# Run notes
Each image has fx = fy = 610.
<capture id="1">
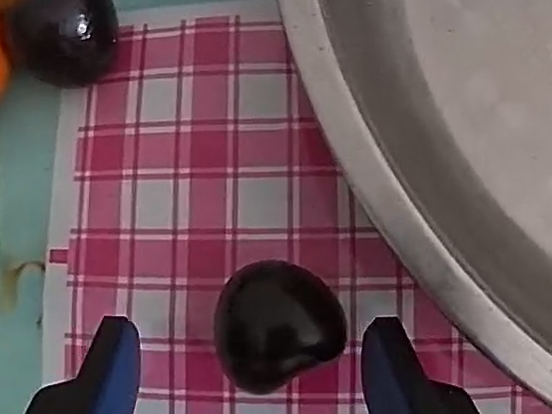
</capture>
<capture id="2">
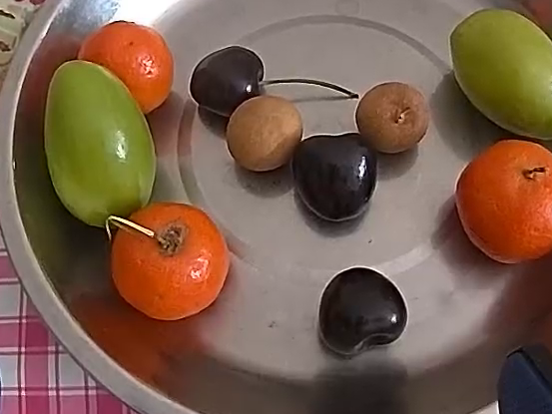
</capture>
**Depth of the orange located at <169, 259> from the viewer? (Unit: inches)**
~7.2 inches

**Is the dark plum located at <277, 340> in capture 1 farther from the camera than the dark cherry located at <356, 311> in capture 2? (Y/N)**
N

